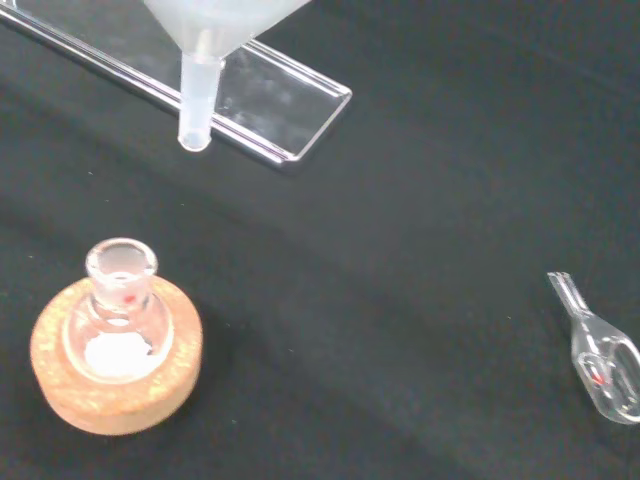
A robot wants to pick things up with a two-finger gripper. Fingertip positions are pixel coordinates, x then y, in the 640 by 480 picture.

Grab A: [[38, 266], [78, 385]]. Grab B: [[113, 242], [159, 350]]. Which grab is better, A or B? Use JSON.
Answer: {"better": "B", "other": "slips"}

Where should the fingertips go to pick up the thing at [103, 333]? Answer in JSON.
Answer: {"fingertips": [[53, 285], [191, 284]]}

